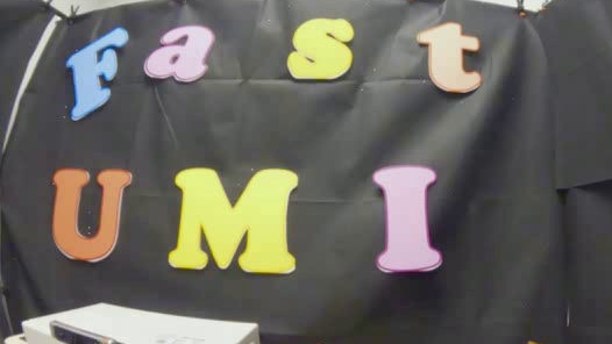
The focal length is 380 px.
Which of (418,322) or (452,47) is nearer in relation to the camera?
(418,322)

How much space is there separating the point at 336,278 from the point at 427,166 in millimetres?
410

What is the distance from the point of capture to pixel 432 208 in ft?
3.00

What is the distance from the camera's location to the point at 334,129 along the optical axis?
103.9 centimetres

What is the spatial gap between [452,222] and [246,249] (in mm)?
552

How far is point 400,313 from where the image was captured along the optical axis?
0.87m

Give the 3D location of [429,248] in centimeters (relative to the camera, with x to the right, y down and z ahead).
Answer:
(31.2, 22.2, 89.2)

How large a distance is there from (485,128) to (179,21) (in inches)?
42.69

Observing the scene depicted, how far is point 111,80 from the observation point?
108.6cm

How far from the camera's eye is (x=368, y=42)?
1.11 m

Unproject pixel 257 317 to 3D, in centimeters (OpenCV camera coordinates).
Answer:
(-14.6, 41.9, 90.1)

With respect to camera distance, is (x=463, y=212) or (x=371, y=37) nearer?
(x=463, y=212)

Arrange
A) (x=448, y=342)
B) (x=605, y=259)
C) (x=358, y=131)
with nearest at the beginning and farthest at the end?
(x=605, y=259) < (x=448, y=342) < (x=358, y=131)

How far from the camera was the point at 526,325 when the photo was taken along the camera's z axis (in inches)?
30.33

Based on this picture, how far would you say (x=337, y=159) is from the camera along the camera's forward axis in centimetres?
100.3

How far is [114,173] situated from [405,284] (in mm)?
913

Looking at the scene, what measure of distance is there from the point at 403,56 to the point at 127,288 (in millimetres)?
1127

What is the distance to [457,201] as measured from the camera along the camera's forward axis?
912 millimetres

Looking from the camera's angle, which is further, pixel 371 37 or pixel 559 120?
pixel 371 37

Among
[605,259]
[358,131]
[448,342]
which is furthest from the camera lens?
[358,131]

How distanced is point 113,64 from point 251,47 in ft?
1.60

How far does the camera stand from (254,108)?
1.08 m

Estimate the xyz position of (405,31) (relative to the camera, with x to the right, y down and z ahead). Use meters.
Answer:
(0.293, -0.525, 1.107)
